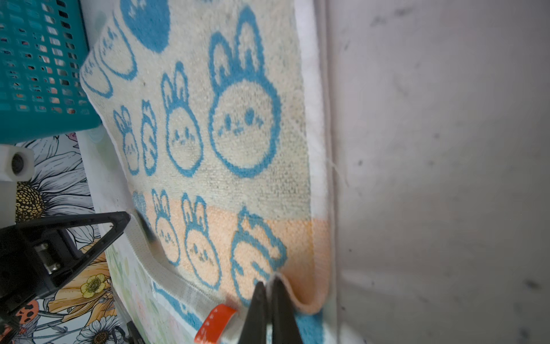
- Estimate how far pixel x=274, y=78 lies from pixel x=49, y=28 in the physical scene.
- I get 13.0 in.
- For my depth test, please say which of pixel x=226, y=307 and pixel x=274, y=78 is the farther object.
- Pixel x=226, y=307 sits farther back.
- What is the distance between the camera and pixel x=252, y=233?
- Close to 4.2 in.
- Depth order question: does pixel x=49, y=28 come after pixel x=188, y=83 going away from the camera? (Y/N)
- Y
